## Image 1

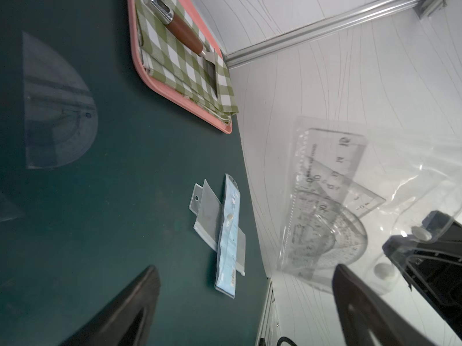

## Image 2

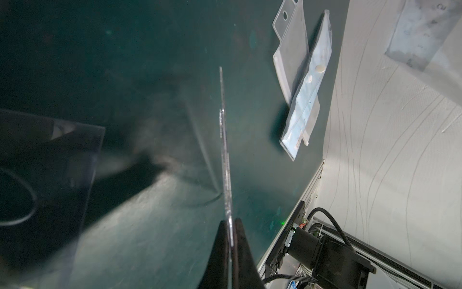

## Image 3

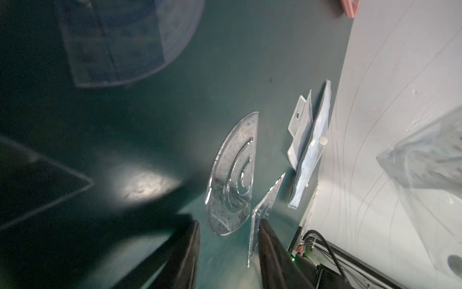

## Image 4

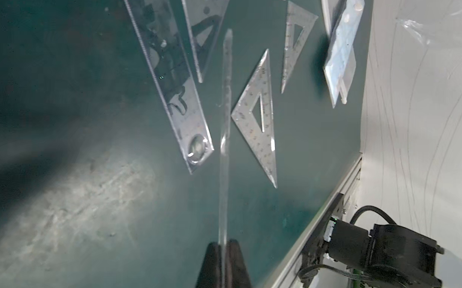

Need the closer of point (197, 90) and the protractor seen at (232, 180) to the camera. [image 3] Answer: That would be point (197, 90).
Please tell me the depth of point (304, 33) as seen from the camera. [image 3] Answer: Roughly 0.157 metres from the viewpoint.
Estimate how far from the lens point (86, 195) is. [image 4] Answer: 0.115 metres, roughly.
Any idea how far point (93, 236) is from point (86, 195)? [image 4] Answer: roughly 0.021 metres
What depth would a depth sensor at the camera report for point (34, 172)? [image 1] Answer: The depth is 0.134 metres.
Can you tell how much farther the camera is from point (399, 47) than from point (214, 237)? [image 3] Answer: The gap is 0.256 metres.
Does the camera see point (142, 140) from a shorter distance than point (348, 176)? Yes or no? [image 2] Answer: yes
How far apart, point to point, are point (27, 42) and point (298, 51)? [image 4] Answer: roughly 0.245 metres
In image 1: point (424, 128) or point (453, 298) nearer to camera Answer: The nearer one is point (453, 298).
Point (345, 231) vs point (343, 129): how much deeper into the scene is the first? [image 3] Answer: by 0.130 metres
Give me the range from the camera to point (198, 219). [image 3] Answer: 0.098 metres, roughly.
